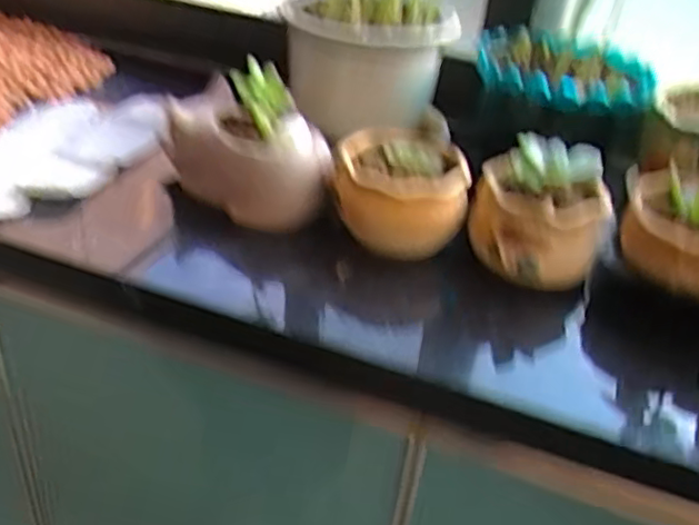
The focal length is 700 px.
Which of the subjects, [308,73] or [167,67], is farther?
[167,67]

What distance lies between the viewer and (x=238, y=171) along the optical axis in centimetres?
52.0

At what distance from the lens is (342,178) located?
0.511 m

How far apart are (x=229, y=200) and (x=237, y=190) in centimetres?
1.2

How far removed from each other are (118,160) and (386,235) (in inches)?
9.62

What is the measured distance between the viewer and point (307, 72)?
0.598 meters

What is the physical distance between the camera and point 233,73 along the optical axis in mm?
489

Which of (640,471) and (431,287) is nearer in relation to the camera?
(640,471)

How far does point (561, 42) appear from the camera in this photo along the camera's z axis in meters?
0.627

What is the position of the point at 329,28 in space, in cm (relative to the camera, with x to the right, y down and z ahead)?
(-1.6, -18.3, 55.0)

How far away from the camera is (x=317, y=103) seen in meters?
0.629

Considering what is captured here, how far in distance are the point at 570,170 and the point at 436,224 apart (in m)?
0.106

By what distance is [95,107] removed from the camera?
0.691 m

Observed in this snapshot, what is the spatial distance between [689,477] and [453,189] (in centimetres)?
23.3

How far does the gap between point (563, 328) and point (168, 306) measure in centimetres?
29.6

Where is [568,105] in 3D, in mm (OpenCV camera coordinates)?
(171, -123, 549)

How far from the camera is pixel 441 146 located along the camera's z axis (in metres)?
0.573

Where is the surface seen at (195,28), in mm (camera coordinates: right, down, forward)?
(-165, -250, 749)

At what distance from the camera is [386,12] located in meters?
0.664

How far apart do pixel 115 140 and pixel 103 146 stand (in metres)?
0.036

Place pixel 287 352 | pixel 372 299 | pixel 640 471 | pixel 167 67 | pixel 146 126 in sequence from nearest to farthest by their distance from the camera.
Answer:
pixel 640 471 < pixel 287 352 < pixel 372 299 < pixel 146 126 < pixel 167 67

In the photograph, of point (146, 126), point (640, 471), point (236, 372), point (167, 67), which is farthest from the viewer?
point (167, 67)

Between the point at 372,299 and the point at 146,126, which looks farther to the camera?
the point at 146,126
